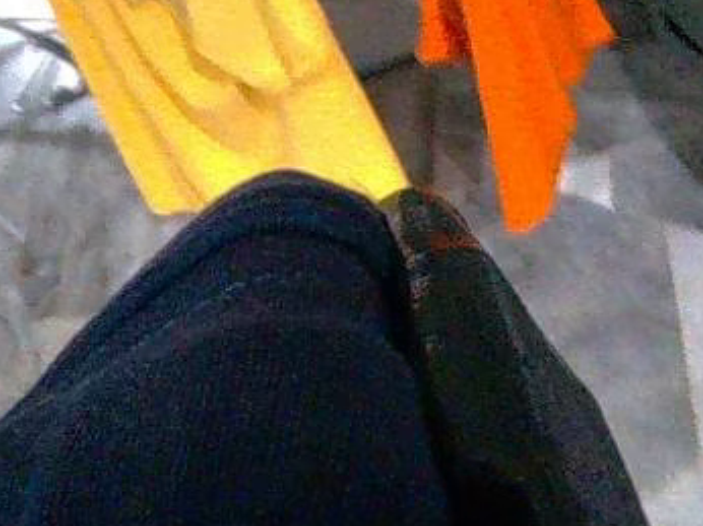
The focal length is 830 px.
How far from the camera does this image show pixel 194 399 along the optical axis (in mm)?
63

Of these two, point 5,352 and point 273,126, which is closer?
point 273,126

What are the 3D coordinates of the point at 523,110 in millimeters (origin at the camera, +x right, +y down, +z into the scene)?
(177, -159, 865)

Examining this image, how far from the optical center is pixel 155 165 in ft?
3.225

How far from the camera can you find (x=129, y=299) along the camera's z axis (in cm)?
9.0

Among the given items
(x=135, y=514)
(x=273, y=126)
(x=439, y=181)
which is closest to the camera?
(x=135, y=514)

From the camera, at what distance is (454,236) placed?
0.089 meters

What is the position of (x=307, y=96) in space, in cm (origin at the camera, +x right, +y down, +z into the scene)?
(-4.6, -16.9, 82.5)

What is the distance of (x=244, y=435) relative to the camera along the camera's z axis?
0.200 feet

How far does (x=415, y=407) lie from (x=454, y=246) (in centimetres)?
2.5

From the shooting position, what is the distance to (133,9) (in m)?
0.821

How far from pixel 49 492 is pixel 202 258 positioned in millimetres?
32

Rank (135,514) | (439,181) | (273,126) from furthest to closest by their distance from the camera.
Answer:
(439,181)
(273,126)
(135,514)

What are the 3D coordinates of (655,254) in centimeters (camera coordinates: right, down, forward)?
(36.9, -1.1, 104.0)

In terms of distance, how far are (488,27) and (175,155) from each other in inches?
14.94

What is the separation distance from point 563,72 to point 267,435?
94.8cm

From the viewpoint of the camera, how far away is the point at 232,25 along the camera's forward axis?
75.3 cm

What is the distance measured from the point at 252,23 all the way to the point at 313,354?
0.726 meters

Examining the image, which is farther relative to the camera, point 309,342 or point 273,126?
point 273,126

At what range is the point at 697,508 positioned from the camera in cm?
86.0

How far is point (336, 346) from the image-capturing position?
0.065 m

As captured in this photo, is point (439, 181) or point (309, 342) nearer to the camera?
point (309, 342)
